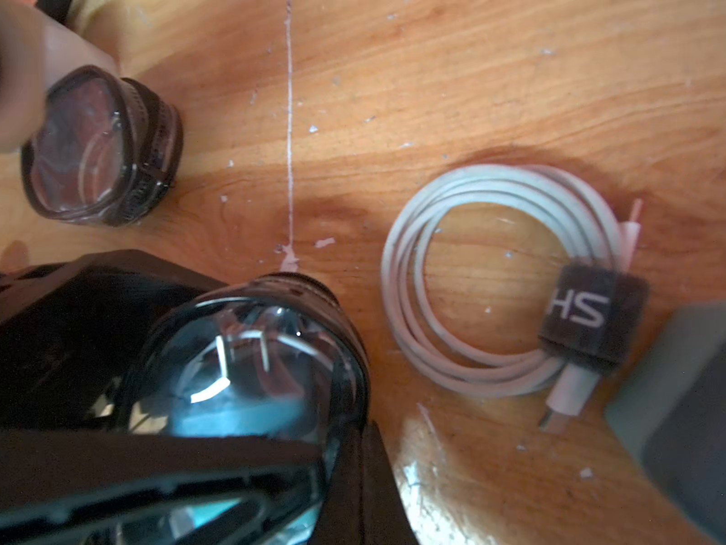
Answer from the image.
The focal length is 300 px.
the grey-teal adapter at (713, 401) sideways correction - right 6.1 centimeters
